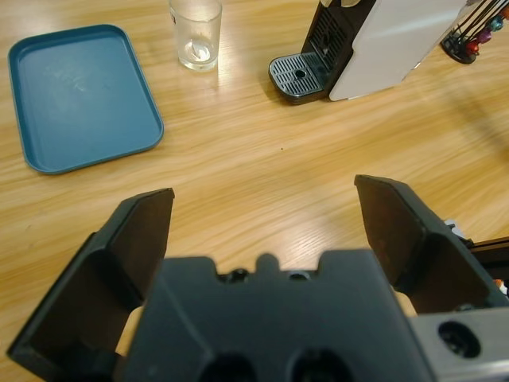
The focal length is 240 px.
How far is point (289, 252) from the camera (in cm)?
32.8
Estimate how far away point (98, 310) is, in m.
0.072
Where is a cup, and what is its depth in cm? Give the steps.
Location: (196, 33)
Opposite edges: (176, 35), (219, 35)
Apparent size = 219 - 176 = 43 px
Actual size ≈ 6.4 cm
Distance from the camera = focal length * actual size / apparent size = 240 * 6.4 / 43 = 35.7 cm
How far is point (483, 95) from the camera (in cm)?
53.6
